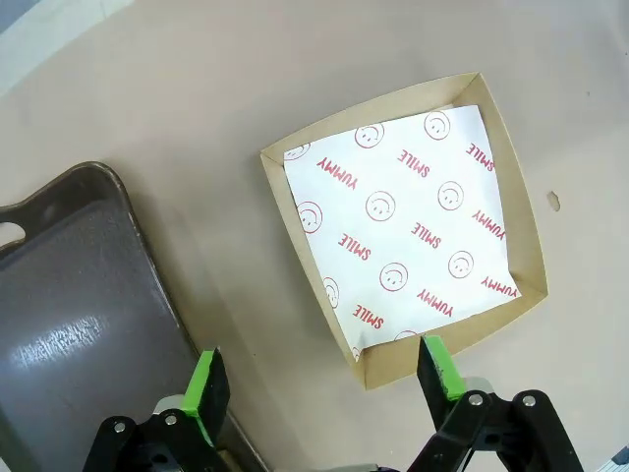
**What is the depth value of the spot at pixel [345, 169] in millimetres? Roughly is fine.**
The spot at pixel [345, 169] sits about 198 millimeters away.

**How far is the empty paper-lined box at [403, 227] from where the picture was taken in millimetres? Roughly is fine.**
The empty paper-lined box at [403, 227] sits about 205 millimeters away.

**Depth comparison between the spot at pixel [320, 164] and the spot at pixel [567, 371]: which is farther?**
The spot at pixel [567, 371] lies farther out.

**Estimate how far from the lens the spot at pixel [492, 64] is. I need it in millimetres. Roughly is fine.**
Roughly 196 millimeters from the viewpoint.

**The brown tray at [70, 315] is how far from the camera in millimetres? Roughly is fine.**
Looks like 202 millimeters.

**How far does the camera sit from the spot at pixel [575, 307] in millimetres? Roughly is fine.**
220 millimeters from the camera.

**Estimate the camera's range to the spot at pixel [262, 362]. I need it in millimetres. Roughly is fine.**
About 214 millimeters.

